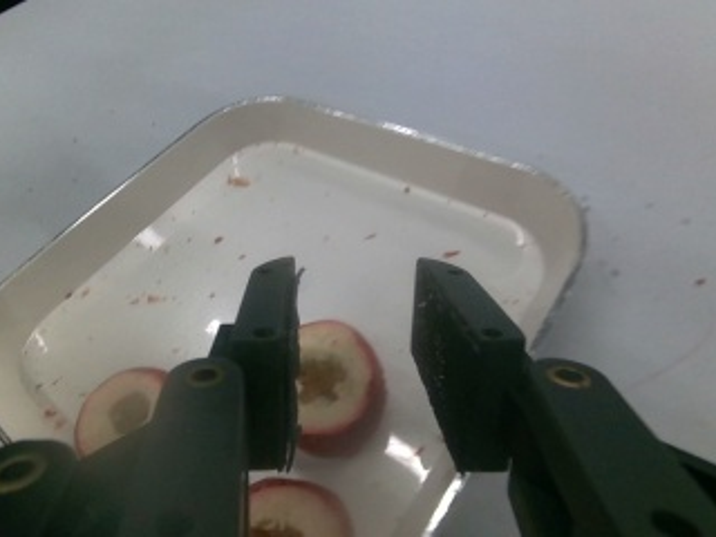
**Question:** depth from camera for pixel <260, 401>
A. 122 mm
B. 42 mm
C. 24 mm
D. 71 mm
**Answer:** D

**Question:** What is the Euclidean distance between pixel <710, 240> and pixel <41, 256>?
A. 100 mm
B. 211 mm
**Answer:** B

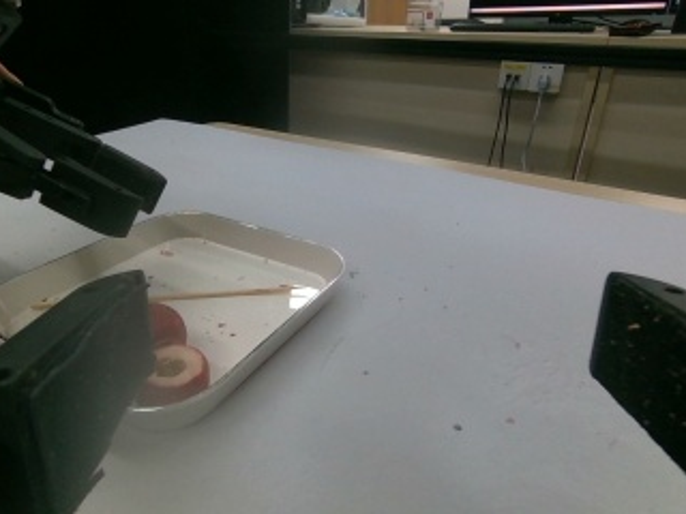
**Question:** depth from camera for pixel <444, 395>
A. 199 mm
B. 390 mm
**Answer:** A

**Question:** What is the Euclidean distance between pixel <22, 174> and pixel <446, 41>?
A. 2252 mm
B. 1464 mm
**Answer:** B

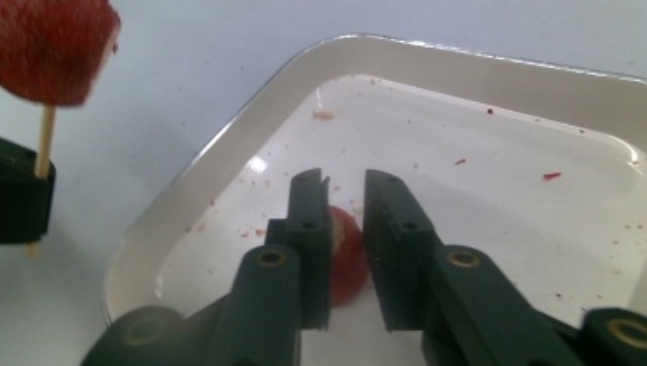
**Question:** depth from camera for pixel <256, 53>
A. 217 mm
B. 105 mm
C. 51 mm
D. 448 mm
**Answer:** A

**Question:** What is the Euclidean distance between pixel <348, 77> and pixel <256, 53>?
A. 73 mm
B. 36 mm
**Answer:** A

